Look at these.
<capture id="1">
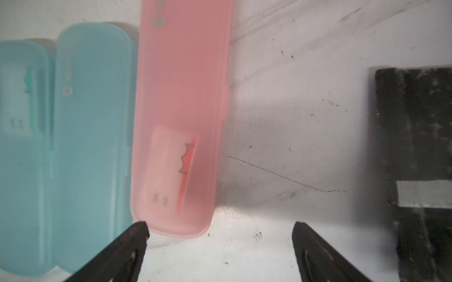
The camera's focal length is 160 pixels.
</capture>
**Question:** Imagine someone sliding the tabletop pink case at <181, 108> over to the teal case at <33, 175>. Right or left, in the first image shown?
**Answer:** left

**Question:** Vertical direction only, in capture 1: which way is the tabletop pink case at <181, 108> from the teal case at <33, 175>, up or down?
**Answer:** up

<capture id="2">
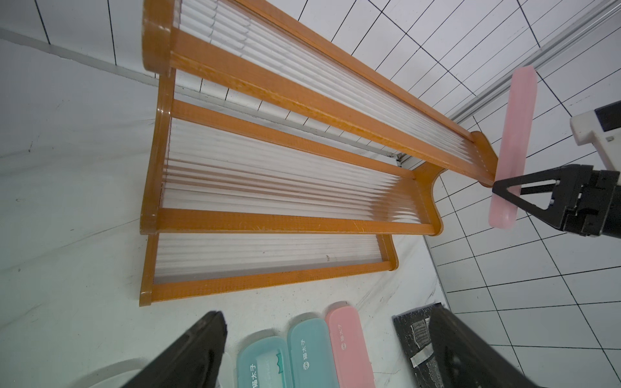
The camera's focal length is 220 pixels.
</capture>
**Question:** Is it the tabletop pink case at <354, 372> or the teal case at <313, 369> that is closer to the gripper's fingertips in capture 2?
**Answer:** the teal case

